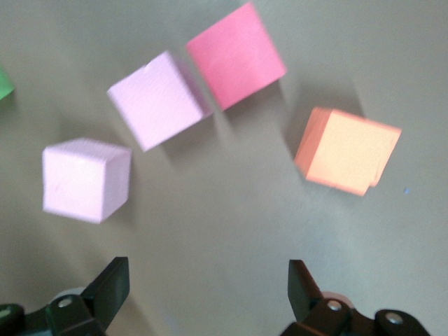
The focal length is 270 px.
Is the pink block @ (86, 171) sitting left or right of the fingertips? Left
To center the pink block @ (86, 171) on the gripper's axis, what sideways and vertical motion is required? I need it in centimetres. 12.1 centimetres to the left; 5.4 centimetres up
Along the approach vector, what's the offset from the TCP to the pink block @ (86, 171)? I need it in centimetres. Roughly 9.3 centimetres
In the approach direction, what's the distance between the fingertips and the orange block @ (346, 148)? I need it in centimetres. Roughly 6.7 centimetres
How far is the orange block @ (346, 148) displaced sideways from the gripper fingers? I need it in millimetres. 110 millimetres to the right
